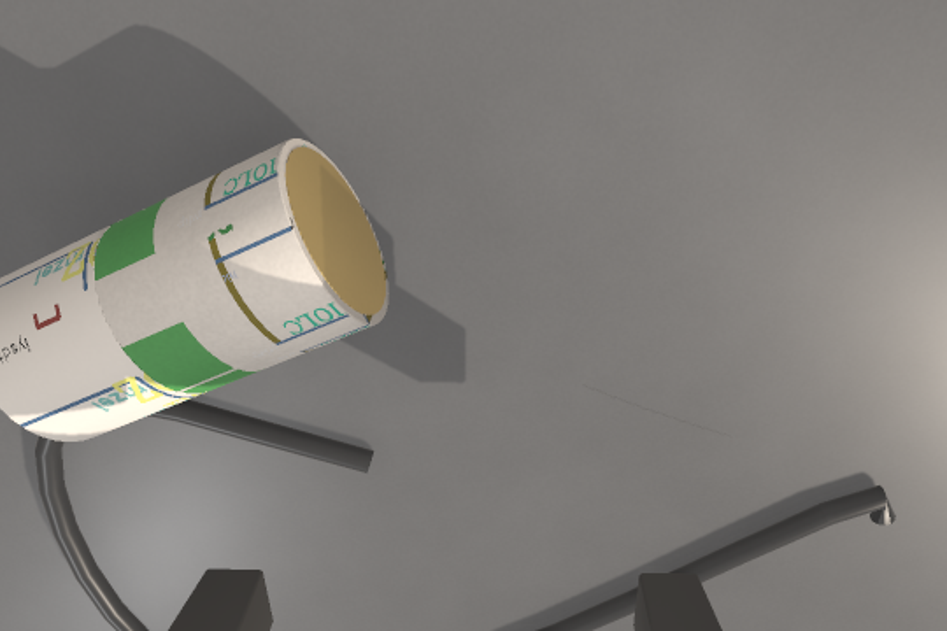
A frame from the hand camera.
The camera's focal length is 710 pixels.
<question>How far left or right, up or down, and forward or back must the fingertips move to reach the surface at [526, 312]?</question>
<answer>Right 0.5 inches, up 1.4 inches and forward 1.5 inches</answer>
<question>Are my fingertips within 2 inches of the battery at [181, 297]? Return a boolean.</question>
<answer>False</answer>
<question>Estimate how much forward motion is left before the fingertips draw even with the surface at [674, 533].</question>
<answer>About 1.6 inches</answer>
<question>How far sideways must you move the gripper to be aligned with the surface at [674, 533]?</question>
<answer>Right 2.0 inches</answer>
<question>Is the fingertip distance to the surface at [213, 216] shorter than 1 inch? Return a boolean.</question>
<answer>False</answer>
